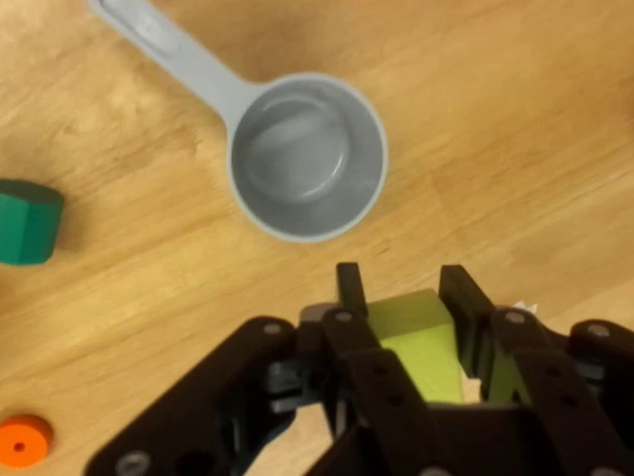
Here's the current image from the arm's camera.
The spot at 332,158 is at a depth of 12 inches.
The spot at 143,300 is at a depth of 13 inches.
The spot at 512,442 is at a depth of 3 inches.
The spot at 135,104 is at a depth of 11 inches.
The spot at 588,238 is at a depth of 15 inches.
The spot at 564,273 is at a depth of 15 inches.
